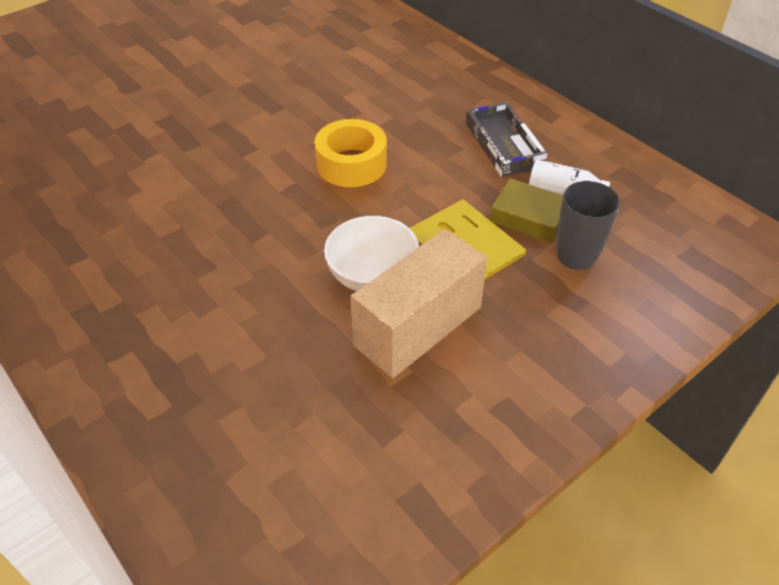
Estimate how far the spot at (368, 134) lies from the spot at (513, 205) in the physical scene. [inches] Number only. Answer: 10.7
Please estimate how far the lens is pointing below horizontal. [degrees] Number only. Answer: 48
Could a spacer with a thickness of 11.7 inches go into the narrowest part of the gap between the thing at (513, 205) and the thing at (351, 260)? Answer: No
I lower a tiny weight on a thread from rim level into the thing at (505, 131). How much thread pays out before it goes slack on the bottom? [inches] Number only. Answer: 0.8
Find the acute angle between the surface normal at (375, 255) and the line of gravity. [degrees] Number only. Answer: 1
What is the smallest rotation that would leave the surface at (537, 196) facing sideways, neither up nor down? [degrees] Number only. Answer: 90
